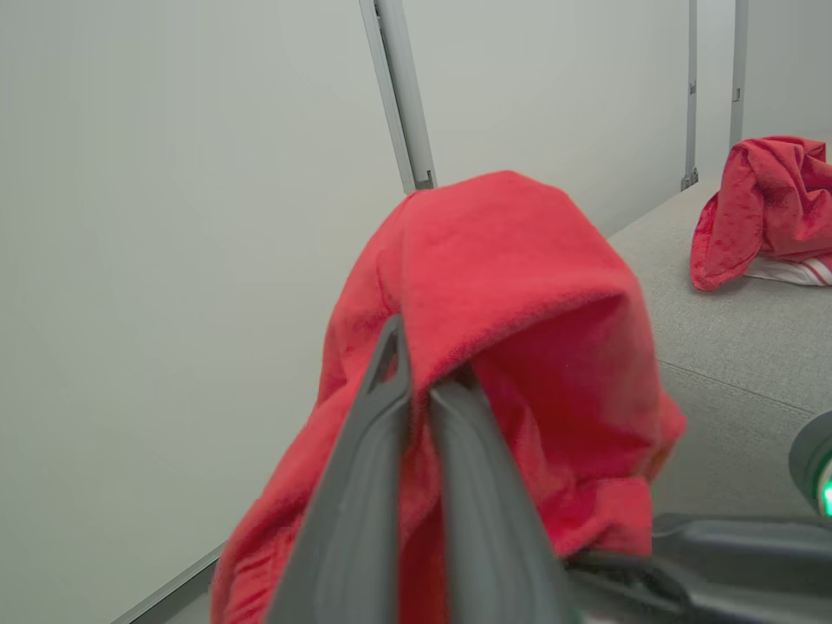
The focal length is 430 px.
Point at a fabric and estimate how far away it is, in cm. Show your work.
Position in the image: (774, 235)
Endpoints: (781, 136), (788, 281)
Apparent size = √((788 - 781)² + (281 - 136)²) = 145 px
True size ≈ 14.8 cm
Distance = focal length · true size / apparent size = 430 · 14.8 / 145 = 43.9 cm
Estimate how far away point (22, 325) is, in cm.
46.1
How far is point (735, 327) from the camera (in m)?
0.413
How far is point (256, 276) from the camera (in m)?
0.617
